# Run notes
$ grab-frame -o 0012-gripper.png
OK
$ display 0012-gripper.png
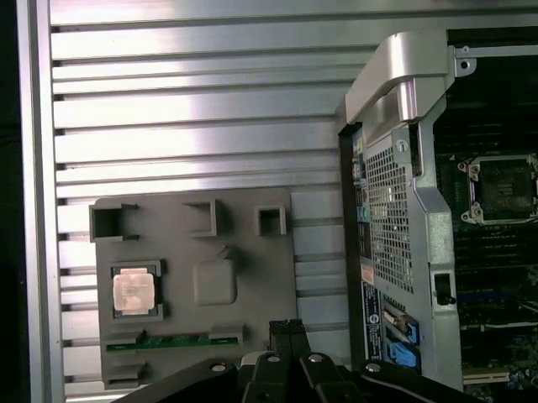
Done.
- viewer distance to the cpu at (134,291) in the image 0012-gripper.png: 35.2cm
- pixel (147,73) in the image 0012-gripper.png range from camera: 38.2cm
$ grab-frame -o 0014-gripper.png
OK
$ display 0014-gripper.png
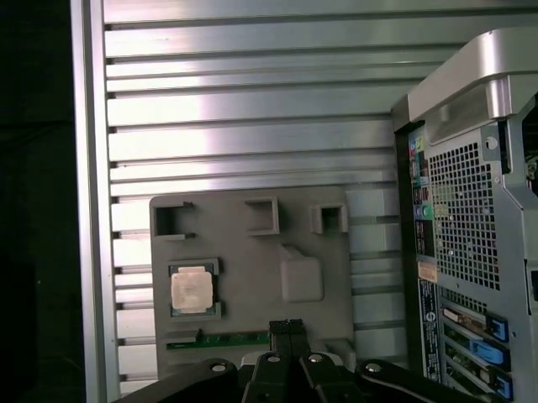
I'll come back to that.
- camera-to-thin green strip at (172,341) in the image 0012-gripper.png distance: 35.2cm
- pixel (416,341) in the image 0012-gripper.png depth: 23.0cm
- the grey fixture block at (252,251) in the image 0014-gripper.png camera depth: 37.0cm
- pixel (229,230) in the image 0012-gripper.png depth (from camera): 37.3cm
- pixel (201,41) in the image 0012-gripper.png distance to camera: 38.4cm
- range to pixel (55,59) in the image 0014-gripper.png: 121.5cm
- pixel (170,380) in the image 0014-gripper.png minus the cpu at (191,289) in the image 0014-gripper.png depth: -25.5cm
